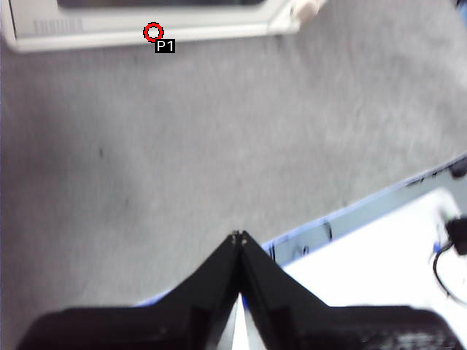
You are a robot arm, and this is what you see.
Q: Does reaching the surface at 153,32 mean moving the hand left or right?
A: Left.
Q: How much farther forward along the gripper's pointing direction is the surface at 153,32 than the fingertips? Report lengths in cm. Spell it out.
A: Twenty-eight centimetres.
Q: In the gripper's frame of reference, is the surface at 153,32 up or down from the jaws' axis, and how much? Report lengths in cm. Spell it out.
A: Up: nine centimetres.
